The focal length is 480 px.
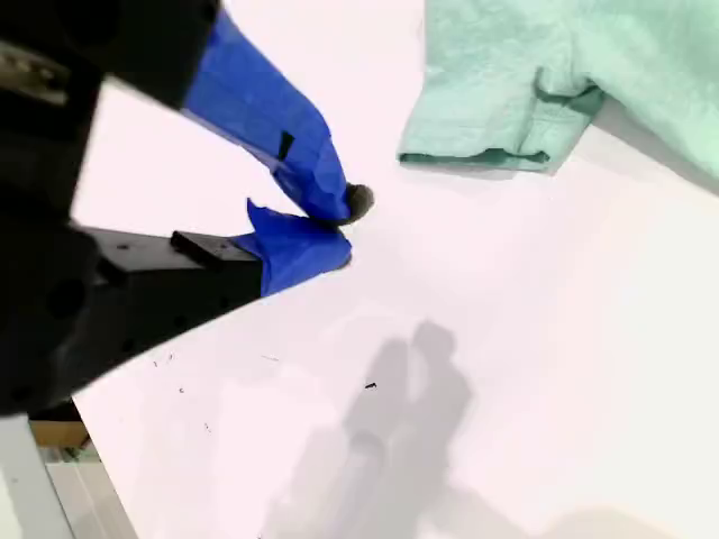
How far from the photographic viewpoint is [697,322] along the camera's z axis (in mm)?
142

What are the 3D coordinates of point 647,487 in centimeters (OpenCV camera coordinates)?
(7.0, 6.7, 13.3)

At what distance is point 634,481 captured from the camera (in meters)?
0.135

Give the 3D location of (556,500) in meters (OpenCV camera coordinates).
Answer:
(0.050, 0.077, 0.144)

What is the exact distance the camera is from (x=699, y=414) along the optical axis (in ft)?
0.439

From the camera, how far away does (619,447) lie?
14.0 centimetres

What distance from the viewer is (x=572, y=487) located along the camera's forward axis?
143 mm

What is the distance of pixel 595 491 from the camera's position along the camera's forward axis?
0.139 m

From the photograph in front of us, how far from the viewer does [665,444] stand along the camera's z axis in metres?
0.135

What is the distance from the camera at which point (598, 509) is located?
0.451 feet

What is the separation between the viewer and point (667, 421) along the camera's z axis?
136mm
